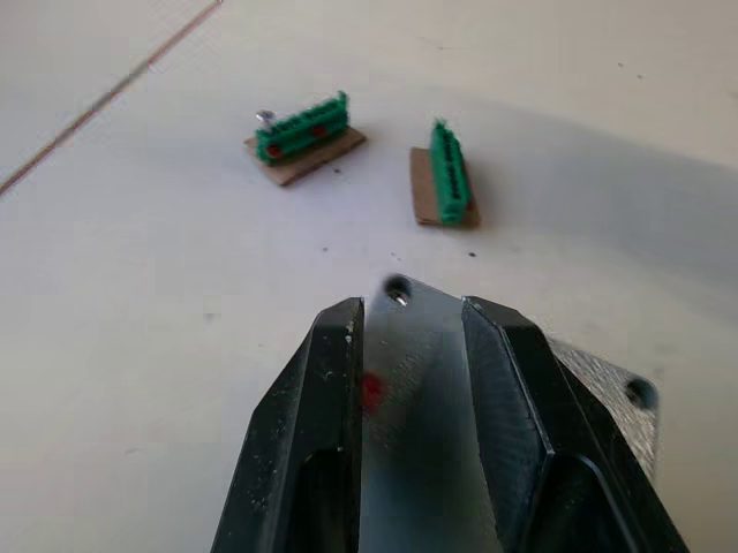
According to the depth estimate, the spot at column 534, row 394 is 65 millimetres from the camera.
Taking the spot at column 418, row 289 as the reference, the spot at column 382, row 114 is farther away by 87 millimetres.
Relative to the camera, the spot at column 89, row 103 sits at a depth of 203 millimetres.
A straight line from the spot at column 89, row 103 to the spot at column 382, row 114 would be 135 millimetres long.
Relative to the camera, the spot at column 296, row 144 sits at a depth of 189 millimetres.
